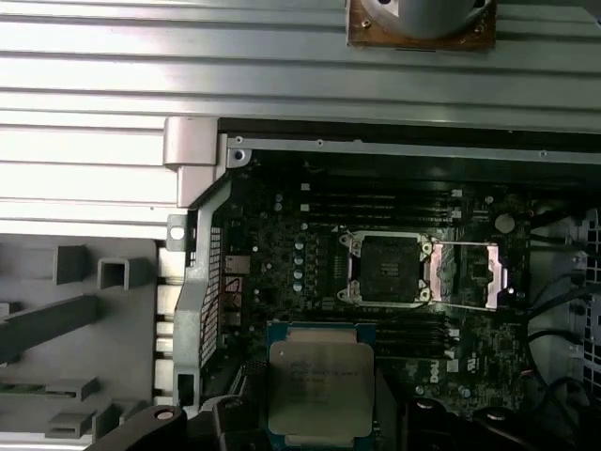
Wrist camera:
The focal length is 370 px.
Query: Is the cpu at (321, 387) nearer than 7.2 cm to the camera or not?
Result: no
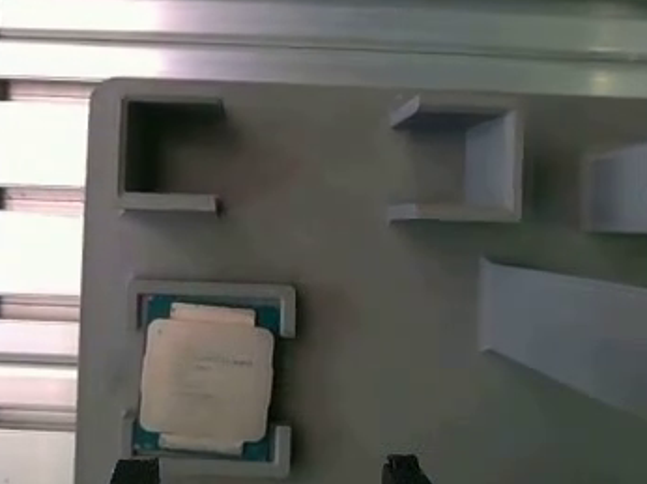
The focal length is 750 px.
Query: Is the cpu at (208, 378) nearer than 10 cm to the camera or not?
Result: no
